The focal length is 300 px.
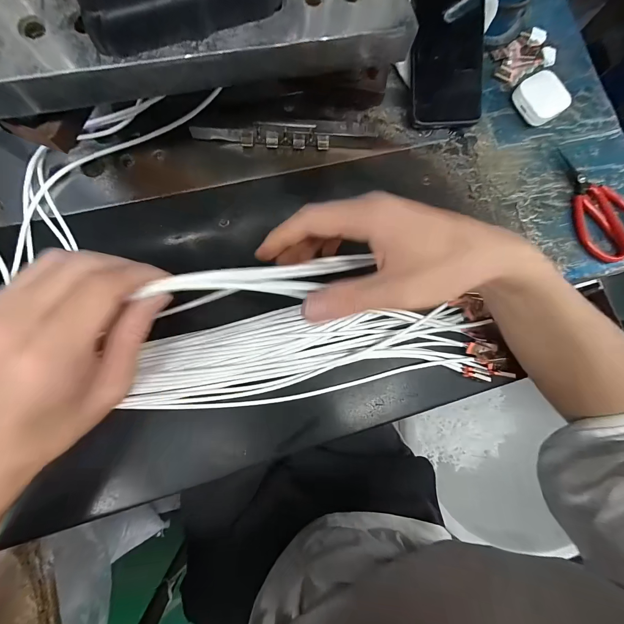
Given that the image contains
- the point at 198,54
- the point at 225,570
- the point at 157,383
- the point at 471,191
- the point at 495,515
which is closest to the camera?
the point at 198,54

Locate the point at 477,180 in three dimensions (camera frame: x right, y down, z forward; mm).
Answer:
(176, -140, 319)

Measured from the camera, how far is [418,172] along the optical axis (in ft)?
1.03

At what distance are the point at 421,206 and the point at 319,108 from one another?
203 millimetres

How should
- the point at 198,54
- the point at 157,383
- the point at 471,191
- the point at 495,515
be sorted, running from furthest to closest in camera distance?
the point at 495,515 > the point at 471,191 > the point at 157,383 > the point at 198,54

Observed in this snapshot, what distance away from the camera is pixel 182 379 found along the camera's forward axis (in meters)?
0.25

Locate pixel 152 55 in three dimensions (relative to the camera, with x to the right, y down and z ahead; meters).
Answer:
(-0.090, -0.145, 0.170)

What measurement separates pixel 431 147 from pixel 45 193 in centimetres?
37.4

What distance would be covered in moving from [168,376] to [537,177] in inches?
16.52

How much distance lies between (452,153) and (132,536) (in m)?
1.11

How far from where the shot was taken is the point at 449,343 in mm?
281

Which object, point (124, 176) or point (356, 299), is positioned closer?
point (356, 299)

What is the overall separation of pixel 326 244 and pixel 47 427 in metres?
0.22

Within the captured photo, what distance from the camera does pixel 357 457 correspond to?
48.6cm

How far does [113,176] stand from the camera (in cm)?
28.2

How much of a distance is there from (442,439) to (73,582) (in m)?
0.95

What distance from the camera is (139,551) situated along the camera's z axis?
0.90 m

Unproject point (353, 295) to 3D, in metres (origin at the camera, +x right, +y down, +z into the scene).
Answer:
(0.025, -0.010, 0.181)

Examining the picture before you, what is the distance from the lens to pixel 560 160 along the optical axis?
332mm

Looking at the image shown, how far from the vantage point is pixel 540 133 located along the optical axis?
33.3 centimetres

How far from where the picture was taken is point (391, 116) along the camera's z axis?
1.040 ft

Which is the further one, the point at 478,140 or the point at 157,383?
the point at 478,140

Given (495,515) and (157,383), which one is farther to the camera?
(495,515)
